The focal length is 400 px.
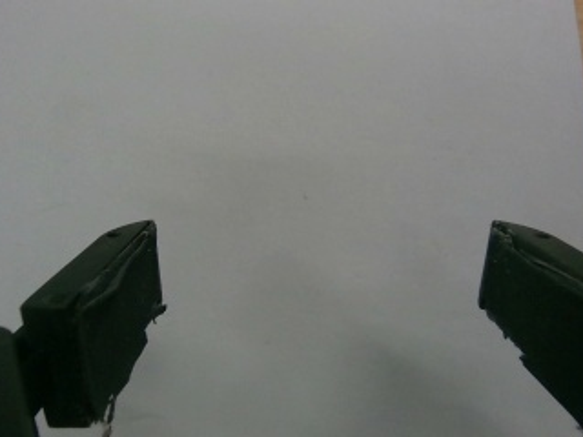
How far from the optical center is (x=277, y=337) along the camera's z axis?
130mm

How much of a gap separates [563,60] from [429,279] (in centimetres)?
17.1

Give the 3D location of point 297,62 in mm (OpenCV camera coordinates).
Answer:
(3, -83, 210)

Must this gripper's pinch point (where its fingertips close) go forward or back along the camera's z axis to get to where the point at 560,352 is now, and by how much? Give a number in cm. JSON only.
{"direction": "back", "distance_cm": 3.9}

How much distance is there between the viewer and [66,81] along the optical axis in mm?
194

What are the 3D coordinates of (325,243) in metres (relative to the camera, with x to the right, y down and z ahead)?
(0.013, 0.009, 0.150)

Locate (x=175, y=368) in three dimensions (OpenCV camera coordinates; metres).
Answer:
(-0.036, 0.047, 0.122)

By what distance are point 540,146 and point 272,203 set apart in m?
0.13

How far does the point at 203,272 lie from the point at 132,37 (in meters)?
0.15

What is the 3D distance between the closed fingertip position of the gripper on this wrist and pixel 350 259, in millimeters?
39

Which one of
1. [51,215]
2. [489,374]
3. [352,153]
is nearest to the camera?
[489,374]

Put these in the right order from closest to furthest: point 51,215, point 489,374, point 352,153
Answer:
point 489,374, point 51,215, point 352,153

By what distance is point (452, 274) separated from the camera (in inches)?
5.75

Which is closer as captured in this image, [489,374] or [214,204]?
[489,374]

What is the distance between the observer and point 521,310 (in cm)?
8.3

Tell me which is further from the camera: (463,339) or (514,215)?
(514,215)

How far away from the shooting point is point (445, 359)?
5.08 inches

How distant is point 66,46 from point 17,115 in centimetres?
5.4

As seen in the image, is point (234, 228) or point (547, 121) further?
point (547, 121)

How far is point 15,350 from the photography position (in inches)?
2.31

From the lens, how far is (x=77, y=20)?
22.4 centimetres

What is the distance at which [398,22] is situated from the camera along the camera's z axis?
0.775 ft

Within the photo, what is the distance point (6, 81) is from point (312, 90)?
0.501 feet

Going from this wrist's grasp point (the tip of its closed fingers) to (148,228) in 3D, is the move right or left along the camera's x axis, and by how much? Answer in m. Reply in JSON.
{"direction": "left", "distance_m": 0.039}

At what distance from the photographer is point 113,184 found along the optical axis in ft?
0.53

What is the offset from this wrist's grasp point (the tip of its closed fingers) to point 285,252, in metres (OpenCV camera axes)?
(-0.009, 0.006, 0.035)
